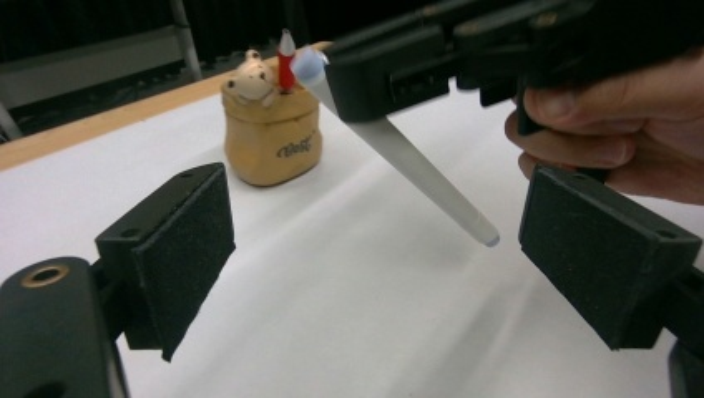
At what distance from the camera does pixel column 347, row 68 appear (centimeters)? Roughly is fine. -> Roughly 11 centimeters.
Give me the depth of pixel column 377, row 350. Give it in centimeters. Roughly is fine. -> Roughly 20 centimeters.
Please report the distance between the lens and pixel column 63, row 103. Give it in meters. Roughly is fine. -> Roughly 1.77 meters.
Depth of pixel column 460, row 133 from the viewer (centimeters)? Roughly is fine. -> Roughly 38 centimeters.
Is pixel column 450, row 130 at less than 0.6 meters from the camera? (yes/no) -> Yes.
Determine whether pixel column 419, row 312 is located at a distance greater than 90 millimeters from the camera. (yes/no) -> Yes.
